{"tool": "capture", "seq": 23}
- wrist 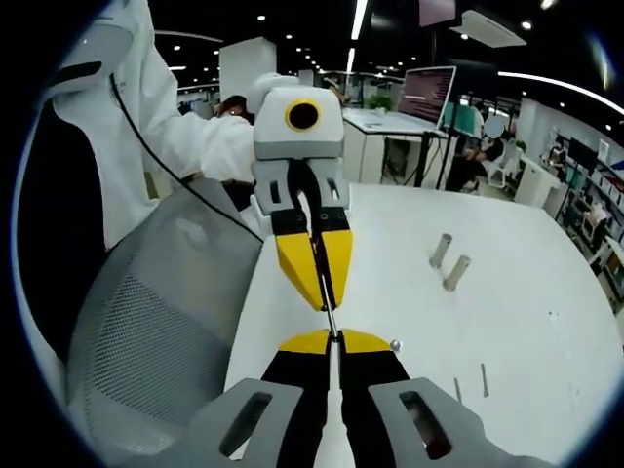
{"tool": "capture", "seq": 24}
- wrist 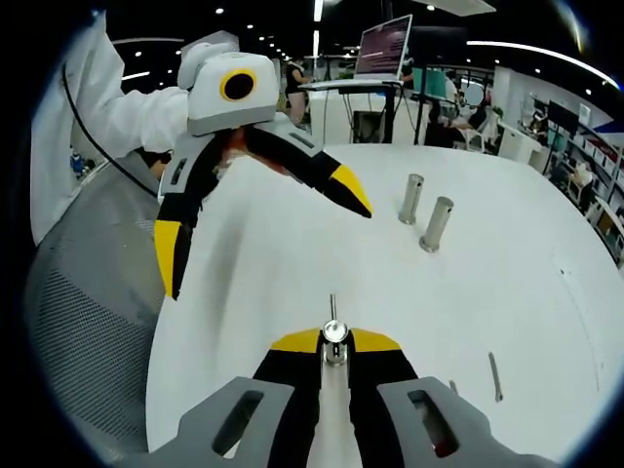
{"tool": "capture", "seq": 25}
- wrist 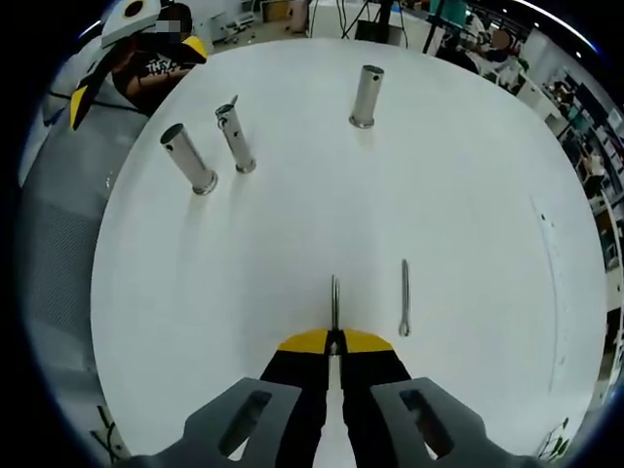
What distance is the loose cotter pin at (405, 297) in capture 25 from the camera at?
131 mm
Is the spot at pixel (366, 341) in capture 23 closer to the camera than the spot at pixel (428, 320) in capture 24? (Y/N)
Y
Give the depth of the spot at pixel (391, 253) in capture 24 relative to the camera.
223 mm
